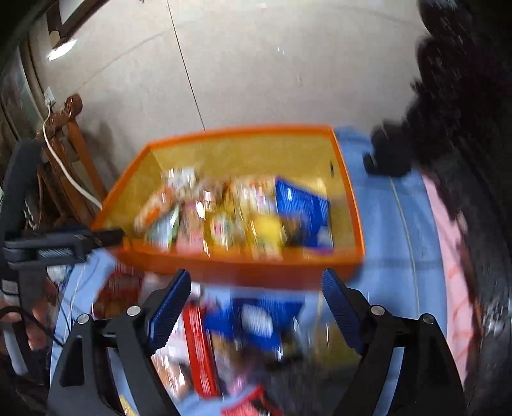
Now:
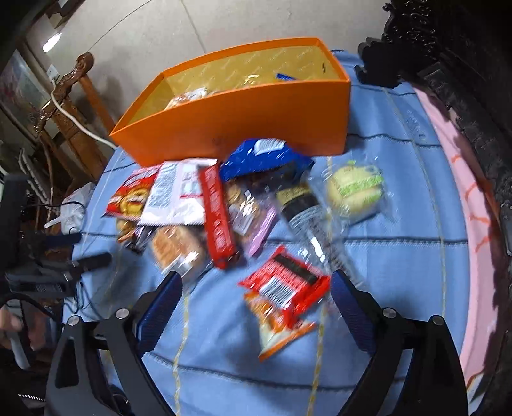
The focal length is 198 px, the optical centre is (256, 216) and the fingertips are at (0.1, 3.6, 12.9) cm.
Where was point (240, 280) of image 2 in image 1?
[223, 408]
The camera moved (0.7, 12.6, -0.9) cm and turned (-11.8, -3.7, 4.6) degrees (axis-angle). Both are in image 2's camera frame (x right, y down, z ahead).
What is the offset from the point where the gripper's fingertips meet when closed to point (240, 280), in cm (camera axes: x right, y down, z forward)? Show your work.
Same point in image 1: (223, 408)
Lens distortion: too large to triangulate
Depth by eye ~ 21.3 cm
Right of the camera ~ -1.8 cm
Down from the camera ~ 7.1 cm
From the fingertips = (right, down, depth) - fingertips = (-1.8, 7.1, 21.3) - (0.1, 3.6, 12.9) = (-1.9, 3.5, 8.4) cm
Between the fingers? no
